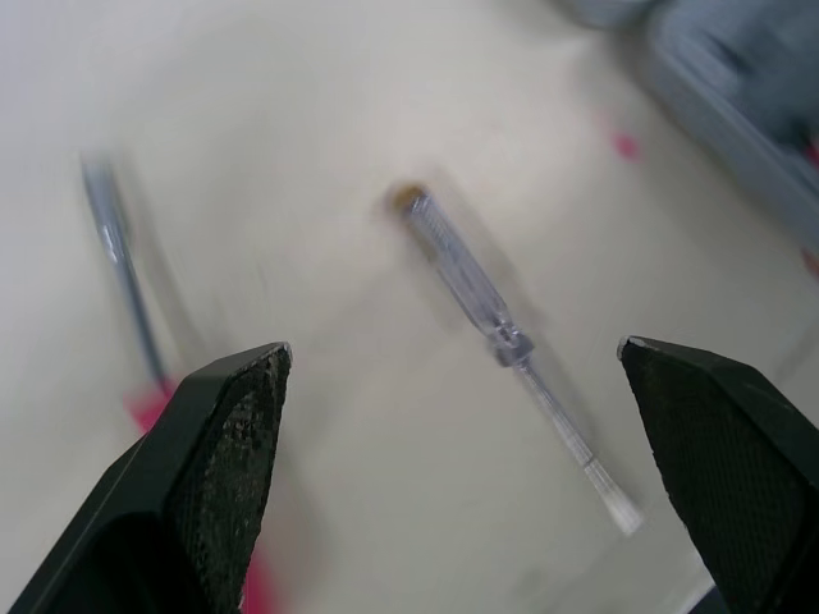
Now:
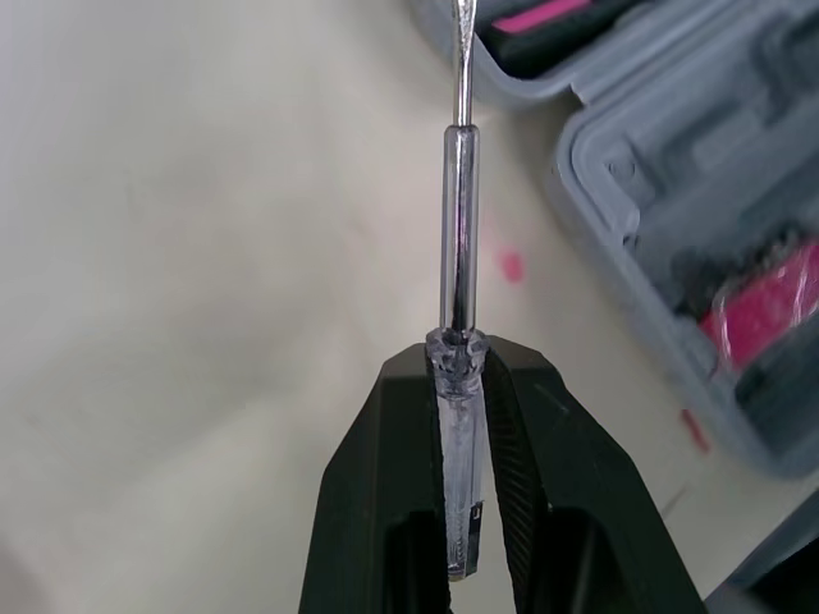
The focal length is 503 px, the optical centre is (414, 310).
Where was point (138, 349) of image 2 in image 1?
[330, 210]
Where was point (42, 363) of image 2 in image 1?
[261, 224]
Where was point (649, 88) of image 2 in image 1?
out of view
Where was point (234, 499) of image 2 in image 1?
[409, 324]
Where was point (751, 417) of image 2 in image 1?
out of view
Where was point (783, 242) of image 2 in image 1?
out of view
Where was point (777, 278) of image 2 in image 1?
out of view
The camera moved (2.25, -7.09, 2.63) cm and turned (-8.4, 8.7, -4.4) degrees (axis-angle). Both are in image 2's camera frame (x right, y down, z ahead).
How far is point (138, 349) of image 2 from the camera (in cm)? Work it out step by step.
Match in image 1: (330, 210)
Lens distortion: small
Corrected for the turn = (330, 210) rotated by (8.4, -8.7, 4.4) degrees = (255, 115)
Shift in y = 115 - 349 = -234 px
Pixels from centre = 115 - 310 = -195 px
Depth = (focal length * move down - pixels from centre * move ahead) / shift = (503 * (-7.09) - (-195) * 2.63) / (-234) = (-3566.27 - (-512.85)) / (-234) = -3053.42 / (-234) = 13.0 cm
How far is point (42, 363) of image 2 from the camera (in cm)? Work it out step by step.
Match in image 1: (261, 224)
Lens distortion: small
Corrected for the turn = (261, 224) rotated by (8.4, -8.7, 4.4) degrees = (175, 122)
Shift in y = 122 - 363 = -241 px
Pixels from centre = 122 - 310 = -188 px
Depth = (focal length * move down - pixels from centre * move ahead) / shift = (503 * (-7.09) - (-188) * 2.63) / (-241) = (-3566.27 - (-494.44)) / (-241) = -3071.83 / (-241) = 12.7 cm
